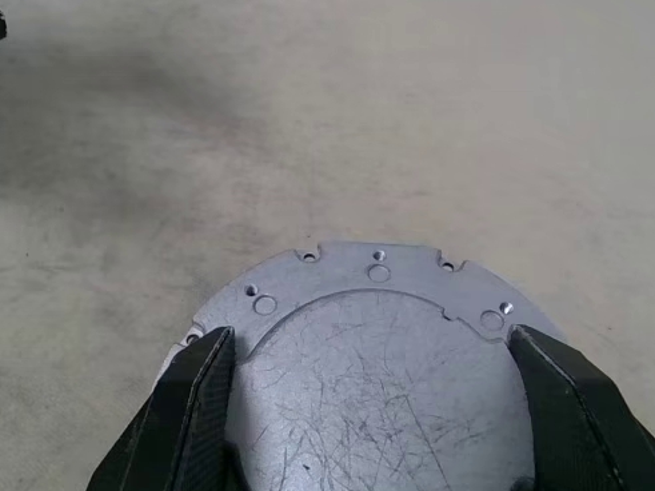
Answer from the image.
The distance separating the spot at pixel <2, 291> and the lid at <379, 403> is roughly 11cm.
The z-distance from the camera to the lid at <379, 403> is 9cm.
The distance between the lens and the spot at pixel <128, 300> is 15cm.
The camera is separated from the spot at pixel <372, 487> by 8cm.
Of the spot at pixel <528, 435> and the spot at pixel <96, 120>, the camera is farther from the spot at pixel <96, 120>.
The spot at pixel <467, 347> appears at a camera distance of 10cm.
